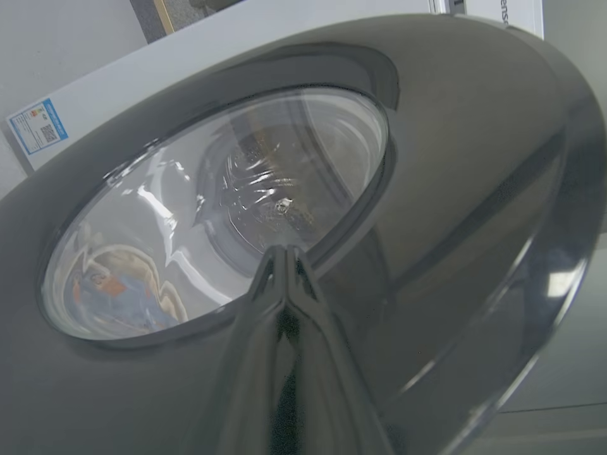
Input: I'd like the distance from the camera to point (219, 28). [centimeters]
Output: about 37.1 cm
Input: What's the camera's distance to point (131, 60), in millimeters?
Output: about 408 mm
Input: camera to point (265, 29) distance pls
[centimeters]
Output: about 36.8 cm
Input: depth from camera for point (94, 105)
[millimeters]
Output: about 450 mm
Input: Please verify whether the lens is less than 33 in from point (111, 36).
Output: yes
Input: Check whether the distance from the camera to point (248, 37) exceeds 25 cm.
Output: yes
